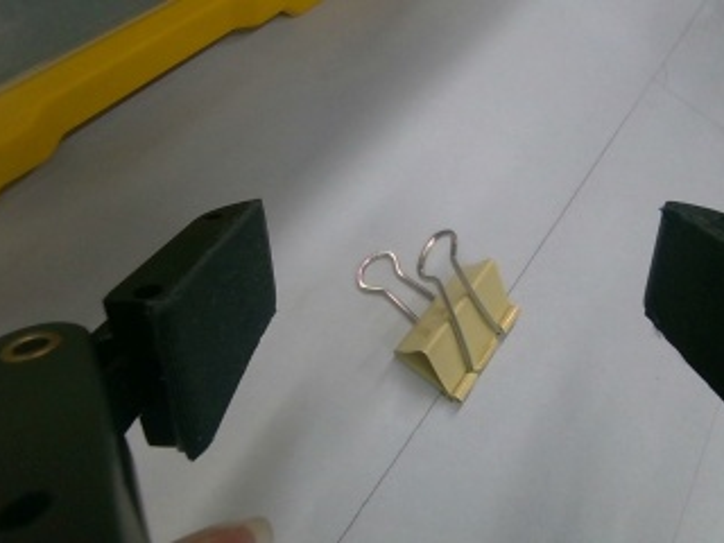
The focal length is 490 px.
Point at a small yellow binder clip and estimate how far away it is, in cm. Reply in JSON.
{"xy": [449, 345], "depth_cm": 15.5}
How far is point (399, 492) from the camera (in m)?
0.15
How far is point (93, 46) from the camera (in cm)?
15.8
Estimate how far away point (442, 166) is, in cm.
20.4
